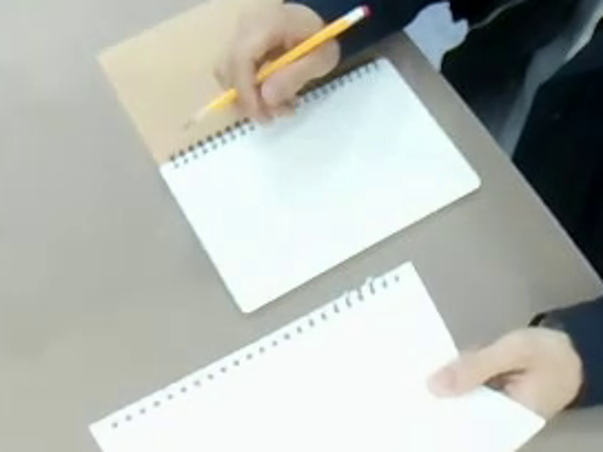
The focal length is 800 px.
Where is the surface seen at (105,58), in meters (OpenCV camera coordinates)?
(-0.173, -0.148, 0.688)

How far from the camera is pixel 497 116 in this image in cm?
76.1

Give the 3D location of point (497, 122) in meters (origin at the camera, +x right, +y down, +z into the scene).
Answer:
(0.187, -0.102, 0.761)

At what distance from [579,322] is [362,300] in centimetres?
15.7

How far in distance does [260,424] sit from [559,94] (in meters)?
0.343

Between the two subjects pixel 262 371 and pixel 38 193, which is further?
pixel 38 193

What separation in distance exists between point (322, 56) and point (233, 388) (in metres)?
0.252

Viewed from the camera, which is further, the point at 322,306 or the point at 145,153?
the point at 145,153

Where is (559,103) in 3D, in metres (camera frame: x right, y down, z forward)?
(0.205, -0.103, 0.625)

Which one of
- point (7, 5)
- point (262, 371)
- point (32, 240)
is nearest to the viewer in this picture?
point (262, 371)

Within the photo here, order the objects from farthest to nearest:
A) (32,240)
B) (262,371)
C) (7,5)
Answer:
(7,5) > (32,240) > (262,371)

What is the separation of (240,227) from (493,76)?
29.9 centimetres

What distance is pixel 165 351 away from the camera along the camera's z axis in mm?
569

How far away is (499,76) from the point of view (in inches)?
28.97

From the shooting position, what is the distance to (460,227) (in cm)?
60.4

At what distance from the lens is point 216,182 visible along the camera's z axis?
625 millimetres

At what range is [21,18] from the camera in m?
0.716

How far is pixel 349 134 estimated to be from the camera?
2.102 feet

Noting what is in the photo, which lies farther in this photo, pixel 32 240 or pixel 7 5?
pixel 7 5

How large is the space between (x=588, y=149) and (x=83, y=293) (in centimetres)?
41.5

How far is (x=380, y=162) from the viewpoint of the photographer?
24.74 inches

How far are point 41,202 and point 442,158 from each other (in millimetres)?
320

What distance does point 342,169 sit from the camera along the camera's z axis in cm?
62.7
